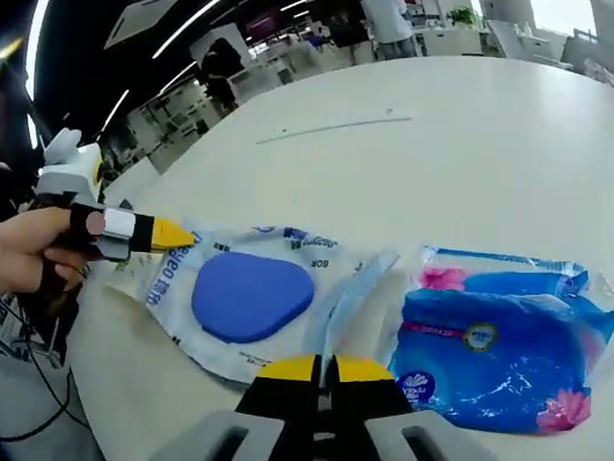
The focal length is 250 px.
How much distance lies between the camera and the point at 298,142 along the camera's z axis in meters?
0.372

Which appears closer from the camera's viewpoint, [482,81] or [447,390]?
[447,390]

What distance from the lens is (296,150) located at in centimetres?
35.0

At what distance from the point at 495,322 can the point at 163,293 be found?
10.14 inches

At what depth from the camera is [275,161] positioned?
0.351 m

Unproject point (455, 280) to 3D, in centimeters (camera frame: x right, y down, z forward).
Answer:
(9.2, 3.0, 12.9)

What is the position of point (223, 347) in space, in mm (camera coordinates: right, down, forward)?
(-61, 83, 154)

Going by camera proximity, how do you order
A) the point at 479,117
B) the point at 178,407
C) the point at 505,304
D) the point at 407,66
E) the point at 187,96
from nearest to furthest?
the point at 505,304 → the point at 178,407 → the point at 479,117 → the point at 407,66 → the point at 187,96

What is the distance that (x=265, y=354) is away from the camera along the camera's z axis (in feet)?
0.448

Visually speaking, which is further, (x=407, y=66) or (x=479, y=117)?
(x=407, y=66)

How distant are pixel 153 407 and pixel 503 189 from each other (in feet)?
1.201

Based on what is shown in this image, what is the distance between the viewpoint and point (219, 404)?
0.434 feet

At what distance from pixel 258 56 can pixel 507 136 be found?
363.6cm

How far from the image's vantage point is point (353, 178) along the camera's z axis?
0.247m

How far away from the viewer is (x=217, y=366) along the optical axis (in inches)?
5.72

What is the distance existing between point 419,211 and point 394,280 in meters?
0.066

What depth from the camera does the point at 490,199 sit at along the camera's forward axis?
160 mm
